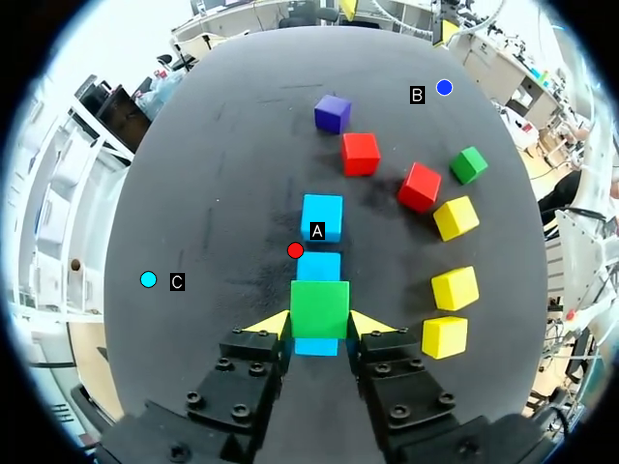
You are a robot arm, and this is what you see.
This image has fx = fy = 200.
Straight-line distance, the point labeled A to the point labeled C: 0.18 meters.
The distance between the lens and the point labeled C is 0.17 meters.
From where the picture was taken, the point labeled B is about 0.24 meters away.
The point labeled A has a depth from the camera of 0.18 meters.
